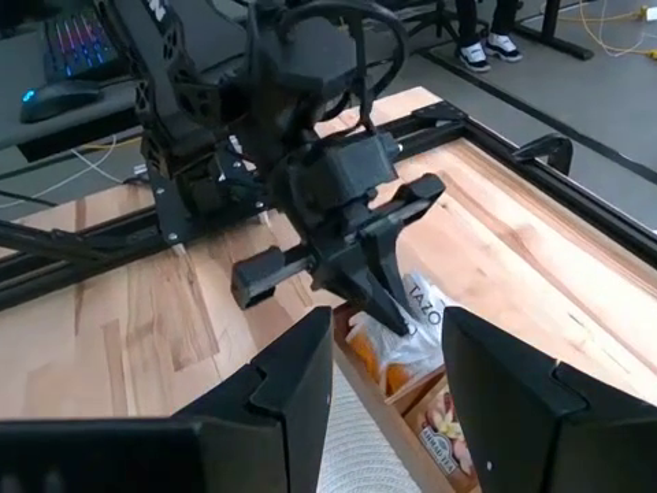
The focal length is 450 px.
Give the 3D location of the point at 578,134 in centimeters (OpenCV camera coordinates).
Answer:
(123.2, -55.0, 209.9)

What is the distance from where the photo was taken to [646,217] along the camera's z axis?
1.637 metres

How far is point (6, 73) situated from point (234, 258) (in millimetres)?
761

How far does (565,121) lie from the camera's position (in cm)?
220.8

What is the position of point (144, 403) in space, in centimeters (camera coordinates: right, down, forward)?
(-16.0, 13.7, 39.3)

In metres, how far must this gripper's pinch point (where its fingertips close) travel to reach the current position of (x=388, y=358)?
0.219

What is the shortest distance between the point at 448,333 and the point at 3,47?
133.3 centimetres

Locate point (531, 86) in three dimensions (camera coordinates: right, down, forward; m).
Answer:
(1.198, -0.939, 2.526)

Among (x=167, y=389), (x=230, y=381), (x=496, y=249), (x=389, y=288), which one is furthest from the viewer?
(x=496, y=249)

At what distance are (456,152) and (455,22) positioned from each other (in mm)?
2853

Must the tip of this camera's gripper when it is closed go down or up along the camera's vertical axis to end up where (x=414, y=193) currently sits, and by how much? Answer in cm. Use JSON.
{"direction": "up", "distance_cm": 5.9}

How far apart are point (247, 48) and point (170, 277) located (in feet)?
1.014

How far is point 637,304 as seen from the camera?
385 millimetres

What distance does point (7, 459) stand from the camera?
35 millimetres

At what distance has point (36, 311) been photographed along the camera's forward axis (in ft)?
1.632

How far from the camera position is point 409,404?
306mm

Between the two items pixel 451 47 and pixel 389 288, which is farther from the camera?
pixel 451 47

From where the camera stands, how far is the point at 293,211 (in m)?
0.314

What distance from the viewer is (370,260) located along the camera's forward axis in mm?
324

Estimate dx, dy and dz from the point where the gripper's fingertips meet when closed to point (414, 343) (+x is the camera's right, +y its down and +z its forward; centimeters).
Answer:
(4.5, 5.0, 20.5)

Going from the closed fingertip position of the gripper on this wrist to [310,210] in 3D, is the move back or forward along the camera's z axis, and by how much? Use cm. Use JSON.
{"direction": "forward", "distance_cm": 20.1}

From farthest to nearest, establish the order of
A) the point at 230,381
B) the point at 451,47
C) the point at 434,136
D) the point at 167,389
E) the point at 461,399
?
the point at 451,47
the point at 434,136
the point at 167,389
the point at 461,399
the point at 230,381

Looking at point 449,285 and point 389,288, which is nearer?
point 389,288

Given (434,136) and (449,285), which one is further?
(434,136)

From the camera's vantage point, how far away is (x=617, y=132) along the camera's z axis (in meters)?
2.070

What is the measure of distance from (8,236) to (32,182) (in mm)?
2278

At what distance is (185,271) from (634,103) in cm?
260.8
